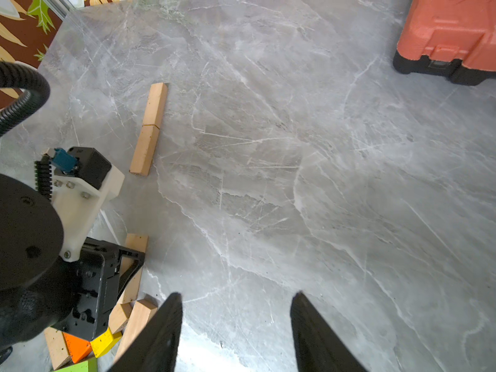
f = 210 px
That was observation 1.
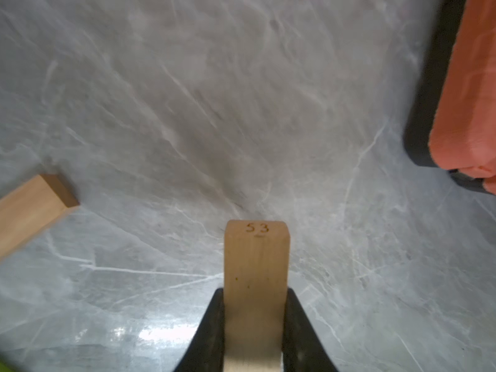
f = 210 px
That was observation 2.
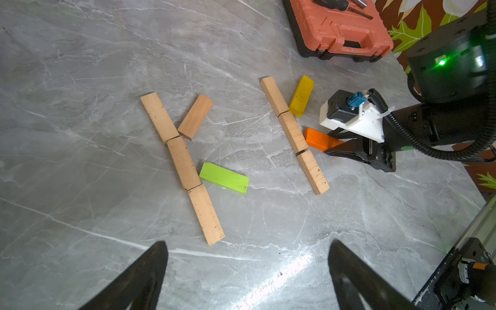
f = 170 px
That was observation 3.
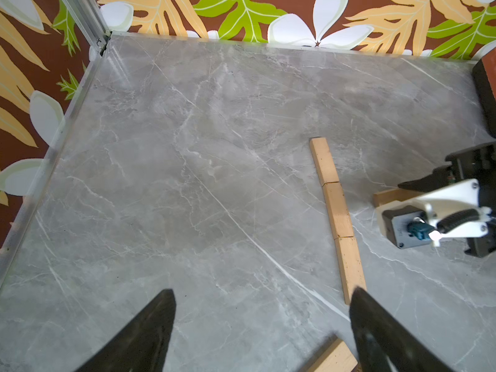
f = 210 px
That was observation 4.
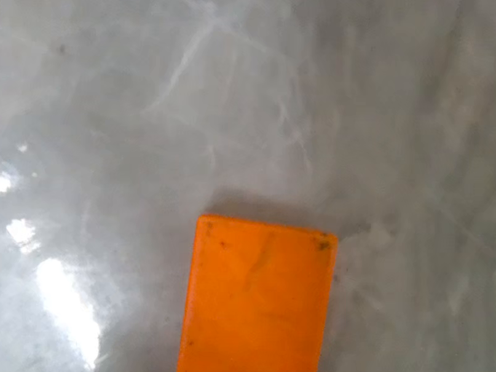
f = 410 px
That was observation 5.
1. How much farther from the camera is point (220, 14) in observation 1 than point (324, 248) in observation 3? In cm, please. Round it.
9
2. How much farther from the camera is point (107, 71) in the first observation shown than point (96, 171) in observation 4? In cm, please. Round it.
9
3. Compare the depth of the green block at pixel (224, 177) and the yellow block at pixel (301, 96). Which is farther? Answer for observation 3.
yellow block
